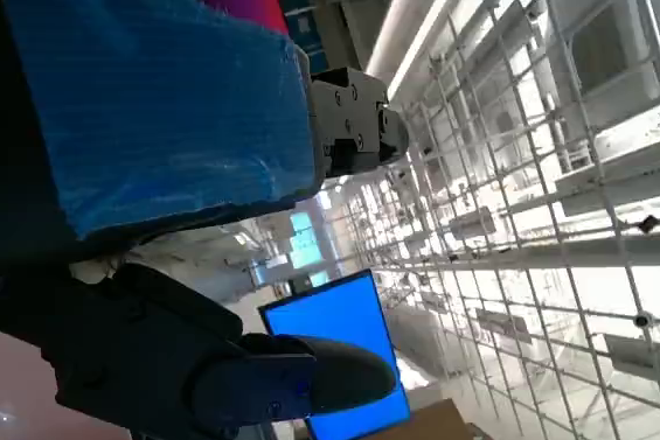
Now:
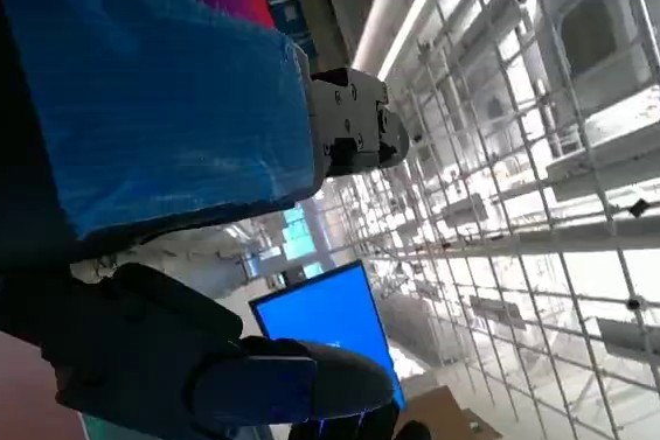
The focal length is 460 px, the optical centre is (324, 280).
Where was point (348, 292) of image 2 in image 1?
[356, 301]
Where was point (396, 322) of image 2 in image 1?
[402, 333]
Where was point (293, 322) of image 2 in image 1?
[302, 329]
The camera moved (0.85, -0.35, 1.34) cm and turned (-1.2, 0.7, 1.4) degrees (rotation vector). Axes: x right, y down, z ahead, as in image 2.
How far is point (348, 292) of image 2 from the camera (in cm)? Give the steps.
Same point in image 1: (356, 301)
Lens distortion: small
Corrected for the turn = (356, 301) rotated by (1.2, -0.7, -1.4) degrees = (351, 291)
Disparity in x = 351 - 348 = 3 px, too small to triangulate
Estimated depth ~ 120.8 cm
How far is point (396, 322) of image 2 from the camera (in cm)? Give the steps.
Same point in image 1: (402, 333)
Lens distortion: small
Corrected for the turn = (402, 333) rotated by (1.2, -0.7, -1.4) degrees = (397, 321)
Disparity in x = 397 - 396 = 1 px, too small to triangulate
Estimated depth ~ 603.6 cm
